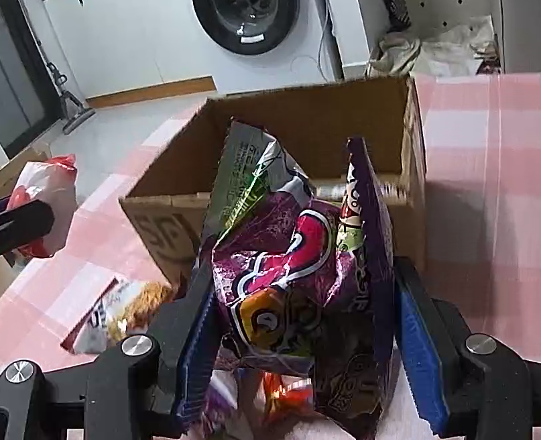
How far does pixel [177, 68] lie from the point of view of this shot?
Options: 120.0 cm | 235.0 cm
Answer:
235.0 cm
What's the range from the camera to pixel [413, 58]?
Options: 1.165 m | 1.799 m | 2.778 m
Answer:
1.799 m
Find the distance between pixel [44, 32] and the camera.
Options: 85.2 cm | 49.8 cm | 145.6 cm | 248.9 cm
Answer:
248.9 cm
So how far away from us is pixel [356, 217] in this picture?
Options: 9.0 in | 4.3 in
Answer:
4.3 in
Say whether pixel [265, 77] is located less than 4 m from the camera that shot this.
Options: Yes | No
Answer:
Yes
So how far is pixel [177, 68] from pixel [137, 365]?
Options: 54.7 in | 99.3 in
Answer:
99.3 in
